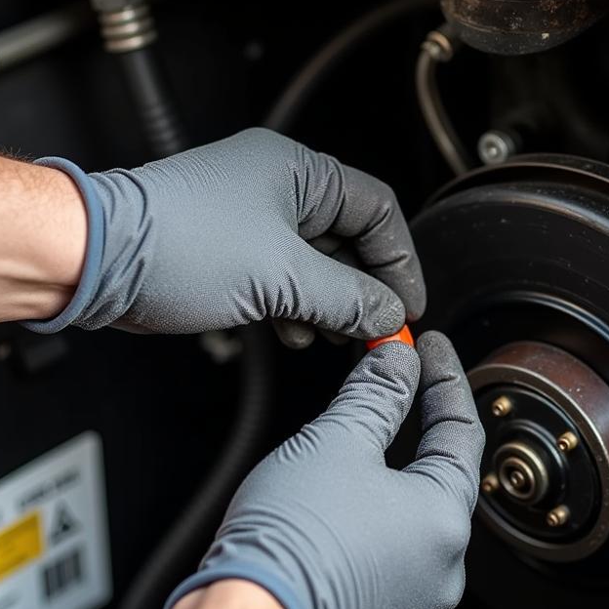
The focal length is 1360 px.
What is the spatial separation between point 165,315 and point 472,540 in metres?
0.35

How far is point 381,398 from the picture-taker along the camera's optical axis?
2.84 feet

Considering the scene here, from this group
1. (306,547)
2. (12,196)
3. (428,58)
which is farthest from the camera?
(428,58)

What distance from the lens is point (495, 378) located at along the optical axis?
0.95 metres

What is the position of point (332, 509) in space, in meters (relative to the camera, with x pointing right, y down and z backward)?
(0.02, 0.11, -0.75)

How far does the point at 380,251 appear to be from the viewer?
959 millimetres

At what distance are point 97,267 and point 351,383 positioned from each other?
0.18 meters

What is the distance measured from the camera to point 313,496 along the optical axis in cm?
76

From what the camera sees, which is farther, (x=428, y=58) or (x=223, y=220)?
(x=428, y=58)

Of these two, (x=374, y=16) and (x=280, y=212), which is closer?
(x=280, y=212)

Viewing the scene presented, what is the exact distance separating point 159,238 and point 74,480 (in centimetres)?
49

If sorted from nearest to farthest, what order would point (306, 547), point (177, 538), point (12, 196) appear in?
point (306, 547) < point (12, 196) < point (177, 538)

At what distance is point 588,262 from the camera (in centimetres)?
91

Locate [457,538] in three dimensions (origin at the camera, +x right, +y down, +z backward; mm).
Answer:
(90, 137, -794)

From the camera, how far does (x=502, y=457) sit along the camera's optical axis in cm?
94

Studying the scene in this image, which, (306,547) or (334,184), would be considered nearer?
(306,547)

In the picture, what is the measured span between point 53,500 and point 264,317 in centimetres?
47

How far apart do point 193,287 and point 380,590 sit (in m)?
0.24

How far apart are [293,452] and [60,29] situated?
485 millimetres

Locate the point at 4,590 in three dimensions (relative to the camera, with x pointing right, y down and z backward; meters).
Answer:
(-0.28, 0.27, -1.28)

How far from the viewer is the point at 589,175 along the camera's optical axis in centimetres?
92

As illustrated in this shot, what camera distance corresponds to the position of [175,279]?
2.87 feet

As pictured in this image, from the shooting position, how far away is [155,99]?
1121 millimetres
